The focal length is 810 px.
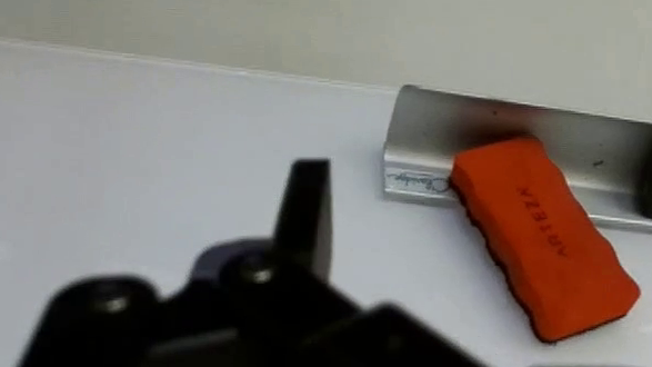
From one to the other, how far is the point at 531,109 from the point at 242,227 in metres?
0.169

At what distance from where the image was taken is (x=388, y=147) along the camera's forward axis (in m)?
0.468

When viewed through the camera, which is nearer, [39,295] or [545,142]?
[39,295]

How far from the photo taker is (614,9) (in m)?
0.671

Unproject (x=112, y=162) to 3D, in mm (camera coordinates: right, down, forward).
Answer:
(-113, -12, 449)

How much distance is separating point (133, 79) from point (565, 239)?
0.266 meters

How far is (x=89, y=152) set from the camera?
451mm

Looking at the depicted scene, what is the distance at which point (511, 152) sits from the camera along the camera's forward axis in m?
0.449

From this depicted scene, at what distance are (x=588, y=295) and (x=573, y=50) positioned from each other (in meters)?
0.273

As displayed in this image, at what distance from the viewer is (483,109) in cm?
44.6

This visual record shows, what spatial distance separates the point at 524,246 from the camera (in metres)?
0.410

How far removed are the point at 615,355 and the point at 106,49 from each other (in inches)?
13.75

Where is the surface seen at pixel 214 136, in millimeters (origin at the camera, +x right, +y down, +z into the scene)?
(-63, -28, 473)

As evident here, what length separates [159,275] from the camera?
0.411 meters

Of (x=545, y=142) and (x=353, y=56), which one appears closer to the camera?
(x=545, y=142)

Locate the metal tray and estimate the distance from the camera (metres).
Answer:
[417,135], 0.461 metres

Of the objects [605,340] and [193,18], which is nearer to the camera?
[605,340]

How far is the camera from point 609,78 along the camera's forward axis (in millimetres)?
599
